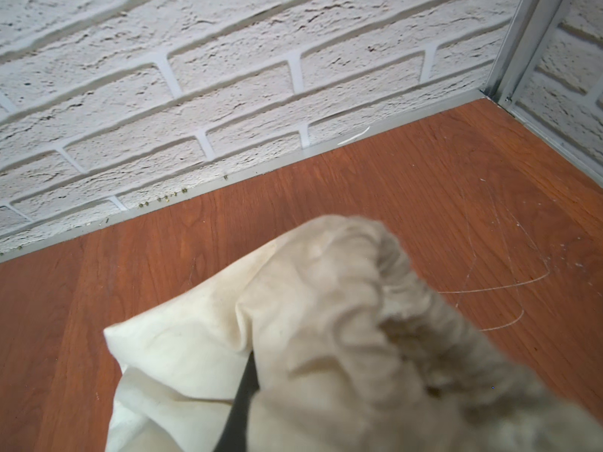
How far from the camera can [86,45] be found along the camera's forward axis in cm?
22.5

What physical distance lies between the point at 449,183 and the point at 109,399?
0.426m

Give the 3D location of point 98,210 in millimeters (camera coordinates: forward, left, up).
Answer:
(378, 334, 23)

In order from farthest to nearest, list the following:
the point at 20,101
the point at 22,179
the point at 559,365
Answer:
the point at 22,179 → the point at 20,101 → the point at 559,365

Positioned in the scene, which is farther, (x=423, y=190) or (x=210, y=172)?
(x=210, y=172)

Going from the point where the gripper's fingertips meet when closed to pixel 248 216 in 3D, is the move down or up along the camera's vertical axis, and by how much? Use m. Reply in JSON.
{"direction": "up", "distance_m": 0.062}

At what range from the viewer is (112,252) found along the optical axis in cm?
33.7

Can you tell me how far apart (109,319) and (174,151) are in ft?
0.719

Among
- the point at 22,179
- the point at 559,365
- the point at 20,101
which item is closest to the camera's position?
the point at 559,365

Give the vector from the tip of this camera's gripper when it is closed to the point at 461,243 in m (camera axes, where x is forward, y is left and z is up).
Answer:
(0.179, -0.168, 0.033)

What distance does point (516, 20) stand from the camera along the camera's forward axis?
32.7 centimetres

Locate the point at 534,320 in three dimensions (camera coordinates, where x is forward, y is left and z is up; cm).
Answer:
(23.2, -18.6, -7.1)

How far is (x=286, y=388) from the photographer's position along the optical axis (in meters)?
0.074

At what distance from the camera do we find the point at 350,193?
1.073ft

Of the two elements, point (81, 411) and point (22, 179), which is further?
point (22, 179)

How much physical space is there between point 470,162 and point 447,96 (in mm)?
131

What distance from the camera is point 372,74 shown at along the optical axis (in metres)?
0.341

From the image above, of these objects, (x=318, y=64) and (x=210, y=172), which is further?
(x=210, y=172)

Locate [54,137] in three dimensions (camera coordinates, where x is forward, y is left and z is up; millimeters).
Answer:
(277, 308, 103)

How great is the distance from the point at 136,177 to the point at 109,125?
3.28 inches

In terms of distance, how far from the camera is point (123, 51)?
23.9 cm

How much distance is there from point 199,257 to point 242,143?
0.164 meters

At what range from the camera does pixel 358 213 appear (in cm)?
30.9

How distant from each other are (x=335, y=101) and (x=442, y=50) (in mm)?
142

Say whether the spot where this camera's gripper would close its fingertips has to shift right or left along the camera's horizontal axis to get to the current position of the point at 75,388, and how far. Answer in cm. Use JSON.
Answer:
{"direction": "left", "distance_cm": 23.2}

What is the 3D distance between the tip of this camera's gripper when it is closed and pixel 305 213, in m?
0.236

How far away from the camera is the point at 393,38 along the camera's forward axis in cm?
31.5
